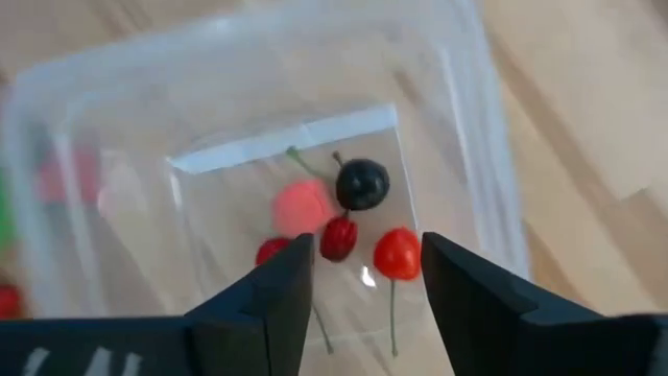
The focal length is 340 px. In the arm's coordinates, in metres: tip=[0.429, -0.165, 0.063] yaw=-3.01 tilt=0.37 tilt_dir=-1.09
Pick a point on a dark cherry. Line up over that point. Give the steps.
Dark cherry: pixel (363, 183)
Spot straight below the gripper: (376, 225)
Offset right in the picture: about -0.005 m
Offset up in the picture: about 0.021 m
Picture right, in the arm's axes = (cos(yaw), sin(yaw)) = (cos(-3.01), sin(-3.01)) = (-0.991, -0.131)
Picture up, in the arm's axes = (-sin(yaw), cos(yaw)) = (0.131, -0.991)
Move = offset right * picture right + offset up * picture up = -0.005 * (-0.991, -0.131) + 0.021 * (0.131, -0.991) = (0.008, -0.020) m
New position = tip + move = (0.429, -0.165) + (0.008, -0.020) = (0.437, -0.185) m
Distance to move = sqrt(0.008^2 + (-0.020)^2) = 0.022 m
Already lined up (within 0.02 m)? 0.022 >= 0.02, so no
